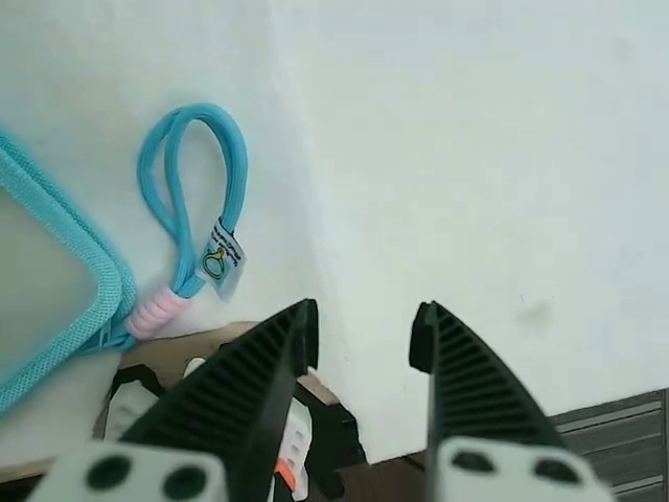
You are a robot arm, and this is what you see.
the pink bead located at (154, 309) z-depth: 22 cm
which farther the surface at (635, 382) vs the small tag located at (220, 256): The surface at (635, 382)
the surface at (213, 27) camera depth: 19 cm
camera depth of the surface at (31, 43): 19 cm
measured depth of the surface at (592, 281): 23 cm
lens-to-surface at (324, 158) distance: 21 cm
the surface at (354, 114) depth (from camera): 20 cm
